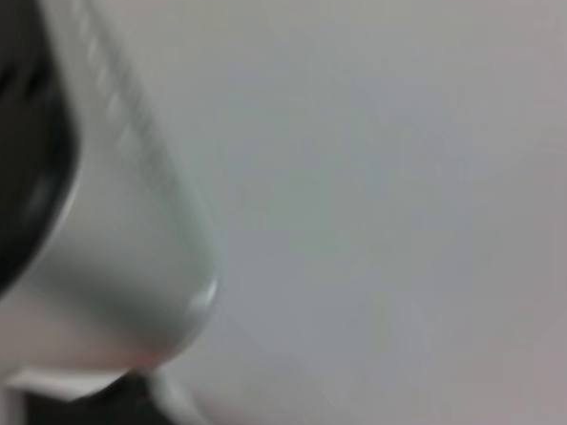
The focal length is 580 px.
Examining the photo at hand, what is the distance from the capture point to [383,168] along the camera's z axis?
377mm

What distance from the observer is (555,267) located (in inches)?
13.57

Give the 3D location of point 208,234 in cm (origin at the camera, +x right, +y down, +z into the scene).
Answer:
(-5.9, 1.7, 45.7)

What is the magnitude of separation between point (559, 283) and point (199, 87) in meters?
0.274

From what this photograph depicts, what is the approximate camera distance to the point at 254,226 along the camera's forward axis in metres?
0.438

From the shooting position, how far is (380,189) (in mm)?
382

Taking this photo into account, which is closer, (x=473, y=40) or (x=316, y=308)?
(x=473, y=40)

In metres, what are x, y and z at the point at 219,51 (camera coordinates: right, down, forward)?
(-0.045, -0.113, 0.407)

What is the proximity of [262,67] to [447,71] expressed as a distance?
125 millimetres

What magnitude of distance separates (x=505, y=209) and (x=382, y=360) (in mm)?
145

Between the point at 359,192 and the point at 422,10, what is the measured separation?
121mm

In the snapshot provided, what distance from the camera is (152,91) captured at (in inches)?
17.47

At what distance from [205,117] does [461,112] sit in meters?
0.185

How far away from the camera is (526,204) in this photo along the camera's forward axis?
1.121ft

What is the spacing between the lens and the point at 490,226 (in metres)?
0.356

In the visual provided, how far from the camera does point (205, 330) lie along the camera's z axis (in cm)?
49.2

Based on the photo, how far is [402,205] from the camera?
37.9 centimetres

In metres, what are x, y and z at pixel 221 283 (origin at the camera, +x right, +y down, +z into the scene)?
(-0.050, 0.057, 0.469)

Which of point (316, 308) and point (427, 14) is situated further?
point (316, 308)

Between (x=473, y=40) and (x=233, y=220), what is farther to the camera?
(x=233, y=220)

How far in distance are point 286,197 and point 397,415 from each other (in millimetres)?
182
